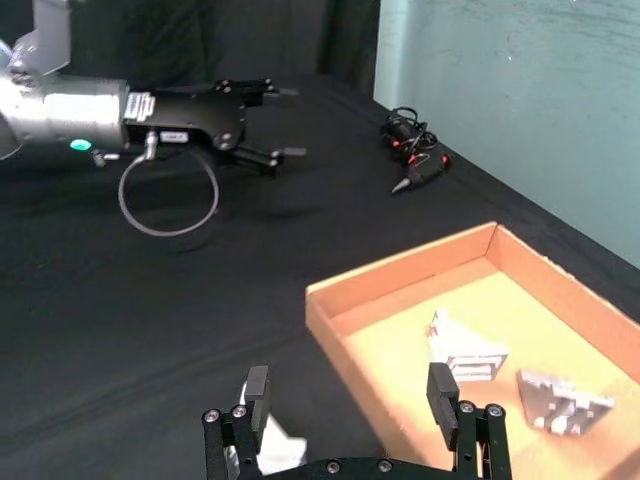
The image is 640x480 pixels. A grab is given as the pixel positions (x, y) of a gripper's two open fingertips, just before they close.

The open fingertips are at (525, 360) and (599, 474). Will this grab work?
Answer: No

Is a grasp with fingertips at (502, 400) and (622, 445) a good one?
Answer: Yes

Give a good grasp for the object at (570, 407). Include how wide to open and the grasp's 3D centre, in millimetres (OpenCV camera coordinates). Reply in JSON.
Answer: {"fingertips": [[504, 425], [581, 382]], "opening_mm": 72, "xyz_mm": [148, 107, 256]}

